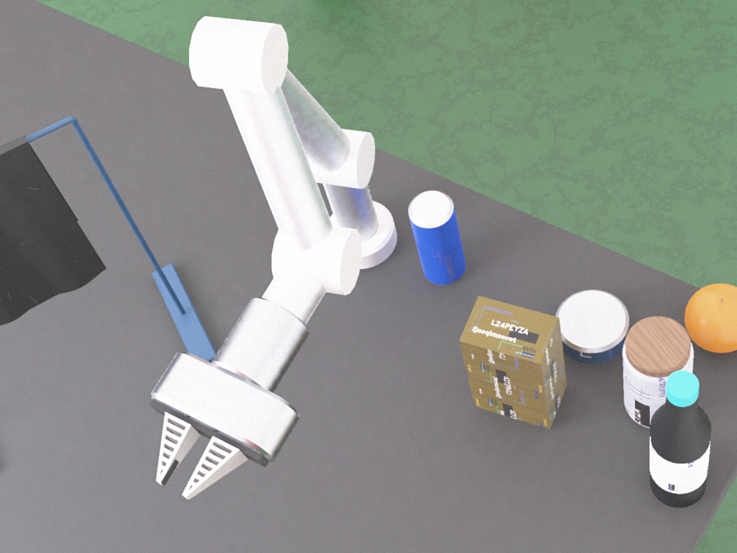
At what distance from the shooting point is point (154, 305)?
1704mm

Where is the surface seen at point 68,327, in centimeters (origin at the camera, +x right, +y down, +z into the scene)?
(-38.4, 6.6, 170.9)

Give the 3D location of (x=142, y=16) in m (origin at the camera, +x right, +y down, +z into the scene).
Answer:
(-0.482, -0.552, 2.847)

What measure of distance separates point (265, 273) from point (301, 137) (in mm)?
334

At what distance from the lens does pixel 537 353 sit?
4.575 feet

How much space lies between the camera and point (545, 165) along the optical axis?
2457 mm

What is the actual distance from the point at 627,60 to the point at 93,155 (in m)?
1.425

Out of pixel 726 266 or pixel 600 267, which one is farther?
pixel 726 266

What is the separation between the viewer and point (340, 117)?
8.541 ft

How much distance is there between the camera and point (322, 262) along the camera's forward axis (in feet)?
4.262

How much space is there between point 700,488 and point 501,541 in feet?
0.724

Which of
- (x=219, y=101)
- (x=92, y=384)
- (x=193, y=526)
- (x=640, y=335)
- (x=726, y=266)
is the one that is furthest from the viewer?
(x=726, y=266)

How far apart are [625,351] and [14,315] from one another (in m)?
0.682

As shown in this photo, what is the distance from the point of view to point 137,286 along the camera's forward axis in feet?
5.661

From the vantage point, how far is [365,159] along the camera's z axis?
1.541 metres

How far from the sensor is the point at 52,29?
200.5 centimetres

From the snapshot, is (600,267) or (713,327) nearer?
(713,327)
